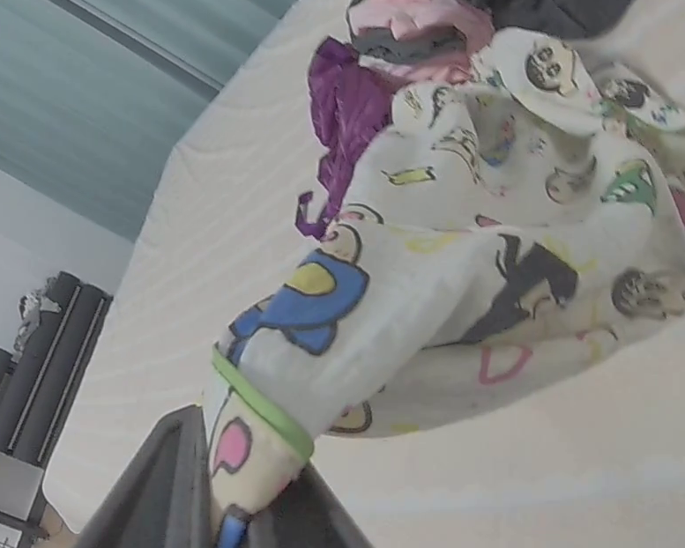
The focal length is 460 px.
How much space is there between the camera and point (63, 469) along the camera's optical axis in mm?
1031

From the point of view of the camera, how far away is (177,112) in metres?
1.958

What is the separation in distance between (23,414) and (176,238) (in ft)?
6.222

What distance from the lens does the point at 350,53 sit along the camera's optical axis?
0.573 m

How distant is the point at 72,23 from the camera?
5.013ft

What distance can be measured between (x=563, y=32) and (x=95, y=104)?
217.8 cm

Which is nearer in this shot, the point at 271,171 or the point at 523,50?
the point at 523,50

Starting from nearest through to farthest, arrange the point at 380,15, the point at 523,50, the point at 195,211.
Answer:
the point at 523,50 → the point at 380,15 → the point at 195,211

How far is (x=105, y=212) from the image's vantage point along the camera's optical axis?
8.811ft

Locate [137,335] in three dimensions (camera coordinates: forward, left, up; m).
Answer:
(1.060, 0.494, -0.167)

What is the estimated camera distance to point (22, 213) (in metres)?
2.460

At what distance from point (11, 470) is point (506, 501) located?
9.740 ft

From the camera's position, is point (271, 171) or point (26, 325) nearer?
point (271, 171)

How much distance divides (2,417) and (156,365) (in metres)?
1.997

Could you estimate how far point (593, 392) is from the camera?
281 millimetres

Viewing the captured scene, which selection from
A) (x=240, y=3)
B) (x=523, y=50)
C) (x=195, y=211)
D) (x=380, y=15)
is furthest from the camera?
(x=240, y=3)

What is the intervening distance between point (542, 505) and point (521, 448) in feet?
0.128

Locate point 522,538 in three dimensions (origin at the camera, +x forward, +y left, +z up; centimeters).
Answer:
(27.4, -11.7, -16.3)

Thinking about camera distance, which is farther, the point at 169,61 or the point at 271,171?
the point at 169,61

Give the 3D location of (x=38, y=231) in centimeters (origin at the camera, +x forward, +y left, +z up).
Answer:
(251.6, 194.6, 21.3)

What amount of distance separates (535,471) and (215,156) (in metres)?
1.129

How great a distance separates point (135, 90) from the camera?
1.846 m

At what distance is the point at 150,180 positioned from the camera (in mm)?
2376
